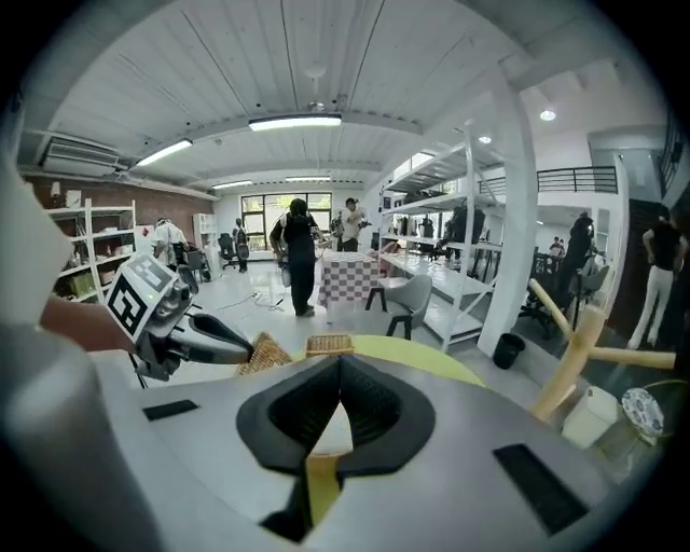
Question: I'd like the distance from the camera to pixel (327, 201). Answer in m. Reply in plain English.
Answer: It's roughly 4.67 m from the lens.

Question: Could you estimate how far pixel (224, 373) is from the camera? Answer in m. Reply in plain English.
Answer: Its depth is about 1.12 m.

Question: What's the camera depth reading for pixel (391, 203)? Answer in m. Reply in plain English.
Answer: That's 5.56 m.

Question: Pixel (339, 327) or pixel (316, 183): which one is farther away from the camera? Reply in plain English.
Answer: Pixel (316, 183) is the farther one.

Question: Give me the range from the camera to pixel (226, 249). Answer in m. Reply in plain English.
Answer: It's 4.27 m away.

Question: Give me the depth of pixel (314, 199). Answer in m. Reply in plain English.
Answer: About 4.61 m from the camera.

Question: What's the spatial distance between pixel (327, 201) and pixel (391, 203)? Answer in m. Reply in plain English.
Answer: It comes to 2.45 m.

